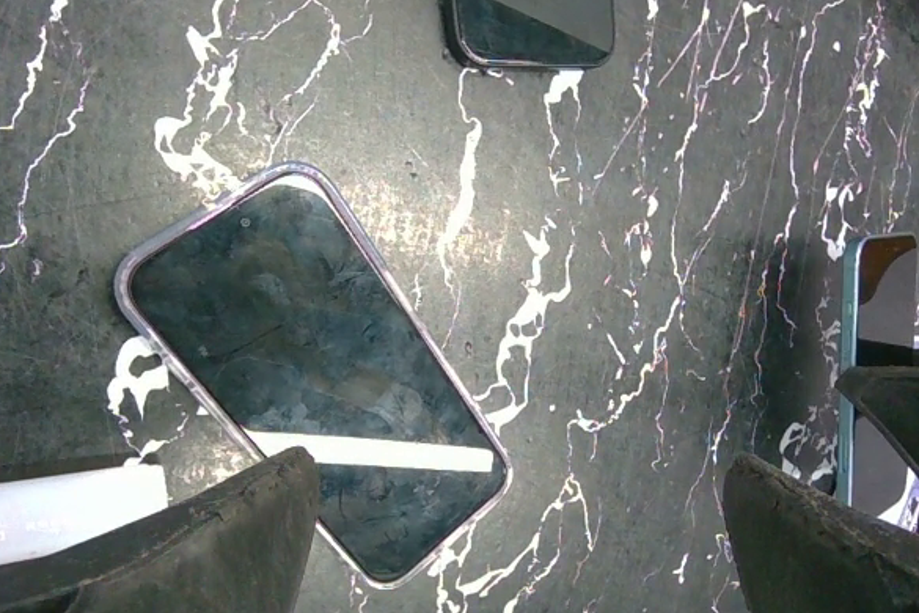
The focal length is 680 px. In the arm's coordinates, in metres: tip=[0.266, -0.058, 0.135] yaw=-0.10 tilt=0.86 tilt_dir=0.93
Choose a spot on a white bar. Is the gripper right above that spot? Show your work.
White bar: pixel (0, 524)
Going straight down, the gripper lands at: (362, 385)
Gap right in the picture ≈ -0.107 m
Gap up in the picture ≈ -0.031 m
Picture right, in the arm's axes = (cos(yaw), sin(yaw)) = (cos(-0.10), sin(-0.10)) = (0.995, -0.100)
Picture up, in the arm's axes = (-sin(yaw), cos(yaw)) = (0.100, 0.995)
Move = gap right × picture right + gap up × picture up = -0.107 × (0.995, -0.100) + (-0.031) × (0.100, 0.995) = (-0.110, -0.020) m
Target = tip + move = (0.266, -0.058) + (-0.110, -0.020) = (0.156, -0.078) m
Length of the move = √((-0.110)² + (-0.020)²) = 0.112 m
Lined up (within 0.02 m)? 0.112 ≥ 0.02, so no
